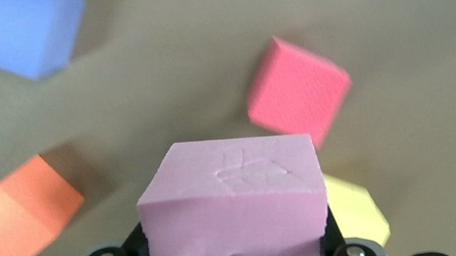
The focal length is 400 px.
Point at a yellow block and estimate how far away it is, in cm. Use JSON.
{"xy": [358, 216], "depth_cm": 32.6}
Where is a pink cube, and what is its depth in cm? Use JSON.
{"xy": [234, 209], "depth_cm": 12.1}
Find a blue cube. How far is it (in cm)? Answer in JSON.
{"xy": [15, 26], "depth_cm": 27.5}
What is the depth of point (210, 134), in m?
0.36
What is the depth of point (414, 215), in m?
0.40
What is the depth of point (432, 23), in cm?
35.7
